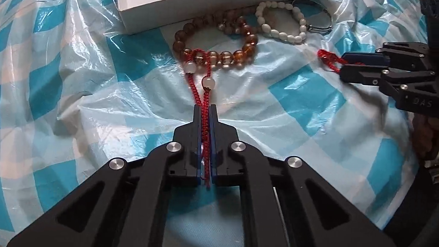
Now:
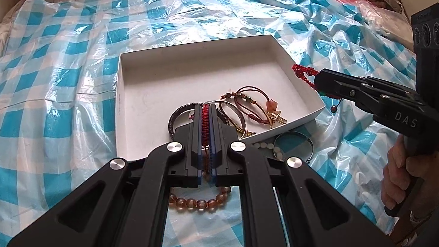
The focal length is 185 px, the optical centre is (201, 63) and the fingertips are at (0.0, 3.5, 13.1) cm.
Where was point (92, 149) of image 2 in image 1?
[88, 24]
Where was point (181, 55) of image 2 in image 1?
out of view
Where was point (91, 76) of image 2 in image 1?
out of view
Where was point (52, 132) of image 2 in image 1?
[43, 26]
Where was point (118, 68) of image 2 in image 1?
out of view
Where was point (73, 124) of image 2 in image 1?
[67, 7]
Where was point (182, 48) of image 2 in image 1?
out of view
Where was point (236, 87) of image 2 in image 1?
out of view
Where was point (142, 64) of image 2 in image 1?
out of view
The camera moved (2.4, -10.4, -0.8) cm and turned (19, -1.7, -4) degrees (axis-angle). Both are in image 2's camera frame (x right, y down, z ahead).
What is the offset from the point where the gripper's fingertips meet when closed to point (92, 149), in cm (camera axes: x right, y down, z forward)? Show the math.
In image 1: (88, 24)
Lens distortion: too large to triangulate
Depth by eye ≈ 18.9 cm
Right of the camera ≈ -14.0 cm
Down from the camera ≈ 11.0 cm
Offset = (right, down, depth) − fingertips = (-14.0, 11.0, 18.9) − (0.0, 3.5, 13.1) = (-14.0, 7.5, 5.8) cm
Between the fingers? no
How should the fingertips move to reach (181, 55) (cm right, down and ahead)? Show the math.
In image 1: out of view, so can't triangulate
Depth by eye ≈ 31.9 cm
Right of the camera = (x − centre x) × depth ÷ focal length = (181 − 201) × 31.9 ÷ 185 = -3.4 cm
Down from the camera = (y − centre y) × depth ÷ focal length = (55 − 63) × 31.9 ÷ 185 = -1.4 cm
Offset = (right, down, depth) − fingertips = (-3.4, -1.4, 31.9) − (0.0, 3.5, 13.1) = (-3.4, -4.9, 18.8) cm
Between the fingers? no
